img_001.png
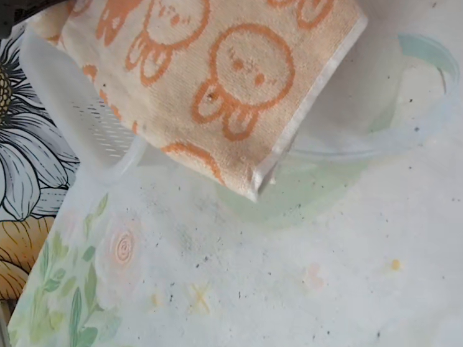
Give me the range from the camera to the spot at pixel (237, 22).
25.9 centimetres or so.

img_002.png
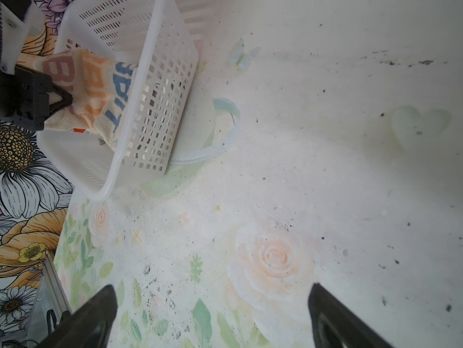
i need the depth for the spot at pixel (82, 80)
Somewhere near 29.9 centimetres.

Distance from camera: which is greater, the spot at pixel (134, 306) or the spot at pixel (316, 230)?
I think the spot at pixel (134, 306).

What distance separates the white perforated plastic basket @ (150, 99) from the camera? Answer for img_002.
Looks like 22.0 centimetres.

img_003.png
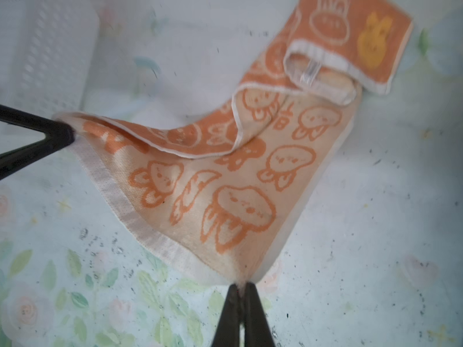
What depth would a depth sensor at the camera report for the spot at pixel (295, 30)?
The spot at pixel (295, 30) sits about 22.5 centimetres away.

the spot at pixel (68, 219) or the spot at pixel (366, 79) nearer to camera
Going with the spot at pixel (366, 79).

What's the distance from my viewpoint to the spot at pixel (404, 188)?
Estimated at 21.4 centimetres.

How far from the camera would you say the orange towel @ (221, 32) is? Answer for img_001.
About 26.5 centimetres from the camera.

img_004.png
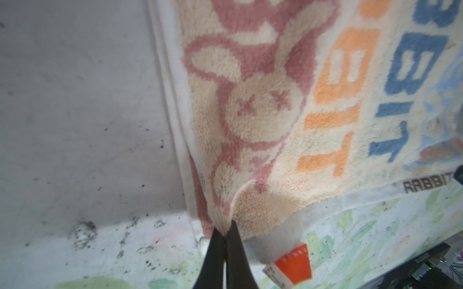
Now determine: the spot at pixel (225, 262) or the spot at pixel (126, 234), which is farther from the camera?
The spot at pixel (126, 234) is deeper.

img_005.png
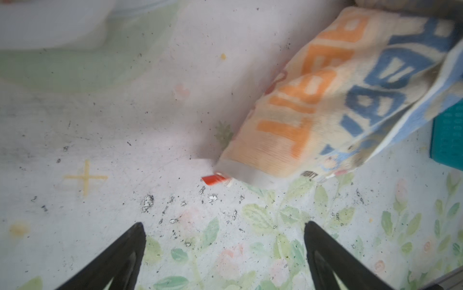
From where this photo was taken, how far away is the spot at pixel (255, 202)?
20.9 centimetres or so.

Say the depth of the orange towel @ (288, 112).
About 14.2 centimetres.

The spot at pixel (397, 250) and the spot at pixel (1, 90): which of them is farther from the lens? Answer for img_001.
The spot at pixel (1, 90) sits farther back.

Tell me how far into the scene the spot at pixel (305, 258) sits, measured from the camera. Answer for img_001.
28.9 centimetres from the camera.

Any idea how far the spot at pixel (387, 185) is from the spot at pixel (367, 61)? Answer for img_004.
My estimate is 12.3 centimetres.

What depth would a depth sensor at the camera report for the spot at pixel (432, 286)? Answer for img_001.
It's roughly 22.0 centimetres from the lens.

